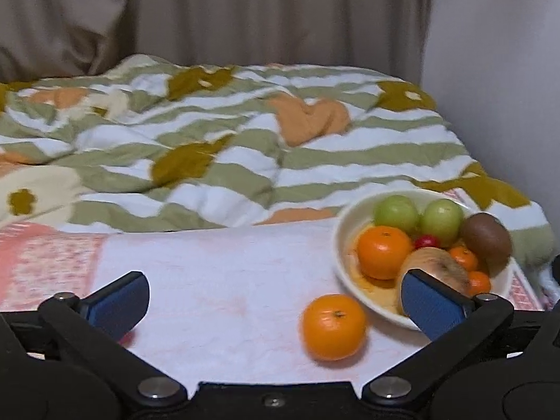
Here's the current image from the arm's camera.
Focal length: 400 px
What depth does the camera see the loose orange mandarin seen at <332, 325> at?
12.0 inches.
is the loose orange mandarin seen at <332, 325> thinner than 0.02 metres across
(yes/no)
No.
